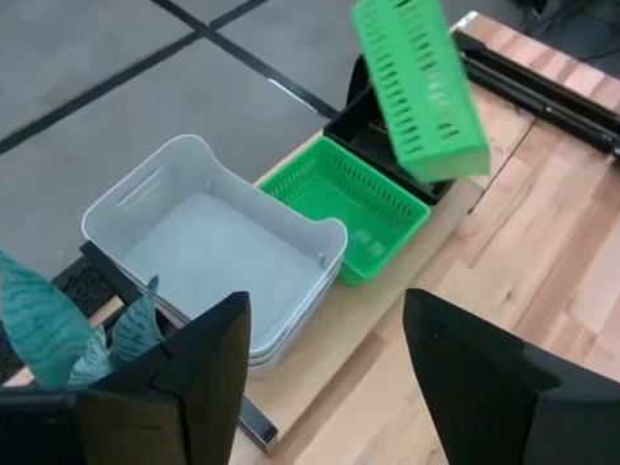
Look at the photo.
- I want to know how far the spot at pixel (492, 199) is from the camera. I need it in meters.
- About 0.611 m from the camera.
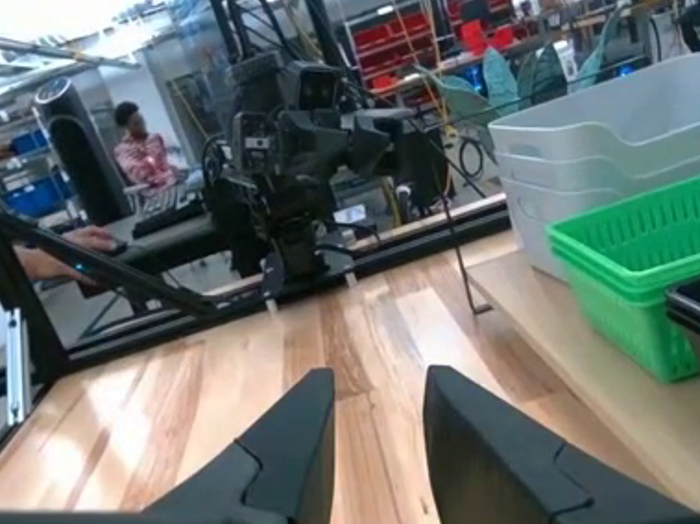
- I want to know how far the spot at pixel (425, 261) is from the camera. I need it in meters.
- About 0.727 m from the camera.
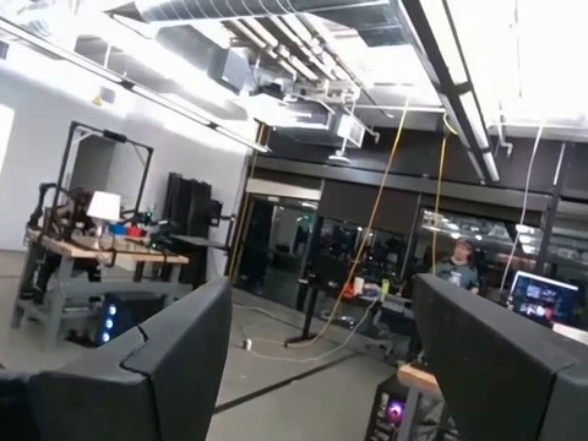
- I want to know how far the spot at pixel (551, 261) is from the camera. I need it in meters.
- About 4.546 m from the camera.
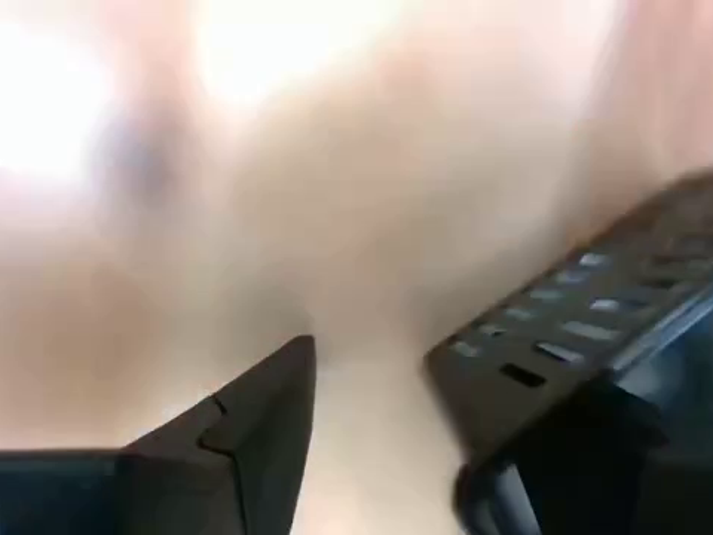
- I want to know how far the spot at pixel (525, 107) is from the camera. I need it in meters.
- About 0.115 m from the camera.
